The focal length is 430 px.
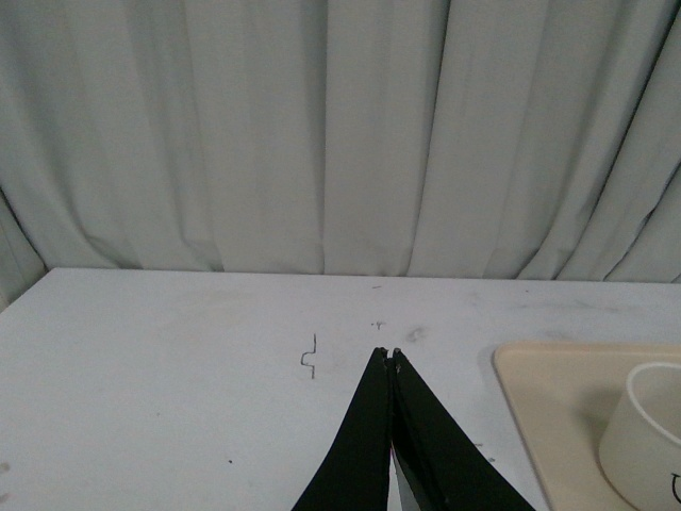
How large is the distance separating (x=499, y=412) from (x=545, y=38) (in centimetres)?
37.6

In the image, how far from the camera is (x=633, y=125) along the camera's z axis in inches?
18.29

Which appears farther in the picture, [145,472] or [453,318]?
[453,318]

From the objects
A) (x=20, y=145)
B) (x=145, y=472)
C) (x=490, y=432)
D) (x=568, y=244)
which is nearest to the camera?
(x=145, y=472)

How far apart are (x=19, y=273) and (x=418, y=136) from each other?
1.823ft

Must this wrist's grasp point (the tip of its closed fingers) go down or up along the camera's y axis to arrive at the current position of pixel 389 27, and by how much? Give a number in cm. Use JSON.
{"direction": "up", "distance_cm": 25.2}

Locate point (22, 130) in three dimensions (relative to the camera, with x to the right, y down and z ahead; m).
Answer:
(-0.362, -0.149, 0.479)

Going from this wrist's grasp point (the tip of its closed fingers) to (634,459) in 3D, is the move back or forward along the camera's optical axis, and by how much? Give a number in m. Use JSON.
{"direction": "forward", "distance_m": 0.214}

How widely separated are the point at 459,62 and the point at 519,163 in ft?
0.479

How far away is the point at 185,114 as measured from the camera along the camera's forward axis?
48.0 cm

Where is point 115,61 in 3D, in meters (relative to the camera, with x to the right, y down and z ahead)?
(-0.233, -0.207, 0.435)

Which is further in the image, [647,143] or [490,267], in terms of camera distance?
[490,267]

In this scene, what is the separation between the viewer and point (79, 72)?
450 mm

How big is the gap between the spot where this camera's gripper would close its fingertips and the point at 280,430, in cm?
32.3

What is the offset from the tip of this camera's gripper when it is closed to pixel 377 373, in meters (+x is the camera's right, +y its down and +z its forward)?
(-0.001, 0.002, -0.014)

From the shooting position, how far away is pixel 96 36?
42.1 cm

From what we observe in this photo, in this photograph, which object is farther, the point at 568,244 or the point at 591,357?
the point at 568,244

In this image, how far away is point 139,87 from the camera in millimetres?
449

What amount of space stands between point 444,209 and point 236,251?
0.283 metres

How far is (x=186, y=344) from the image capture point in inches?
19.16

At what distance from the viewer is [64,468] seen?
35.4 centimetres

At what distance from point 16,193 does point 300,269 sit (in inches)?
14.83

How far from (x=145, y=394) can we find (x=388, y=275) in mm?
342

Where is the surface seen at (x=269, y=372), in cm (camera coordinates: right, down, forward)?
(-7.6, 11.7, 45.2)

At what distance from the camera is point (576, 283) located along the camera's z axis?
0.604 m

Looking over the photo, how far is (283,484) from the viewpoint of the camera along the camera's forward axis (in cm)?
34.4

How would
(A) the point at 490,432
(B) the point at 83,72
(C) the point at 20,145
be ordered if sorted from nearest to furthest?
(A) the point at 490,432
(B) the point at 83,72
(C) the point at 20,145
